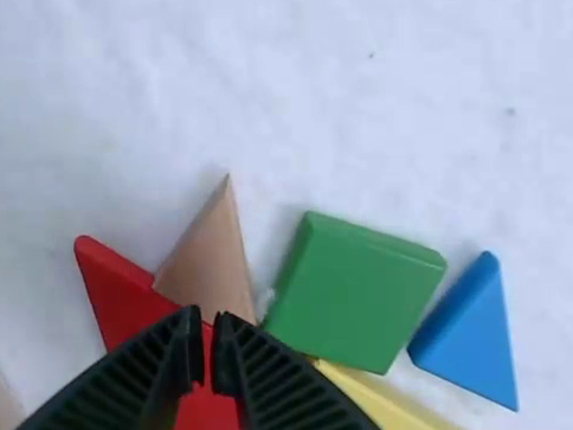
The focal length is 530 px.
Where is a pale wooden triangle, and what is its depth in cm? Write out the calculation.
Position in the image: (210, 254)
Endpoints: (163, 260), (243, 248)
Apparent span = sqrt((243 - 163)^2 + (260 - 248)^2) = 81 px
Actual span: about 2.2 cm
Distance = focal length * actual span / apparent span = 530 * 2.2 / 81 = 14.4 cm
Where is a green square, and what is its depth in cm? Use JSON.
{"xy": [351, 288], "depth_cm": 13.0}
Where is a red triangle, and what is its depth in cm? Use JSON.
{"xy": [118, 300], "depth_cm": 13.9}
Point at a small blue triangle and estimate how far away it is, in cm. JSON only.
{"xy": [469, 337], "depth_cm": 13.6}
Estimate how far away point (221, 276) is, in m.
0.13
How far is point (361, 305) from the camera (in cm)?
13.2
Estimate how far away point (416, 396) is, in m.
0.16
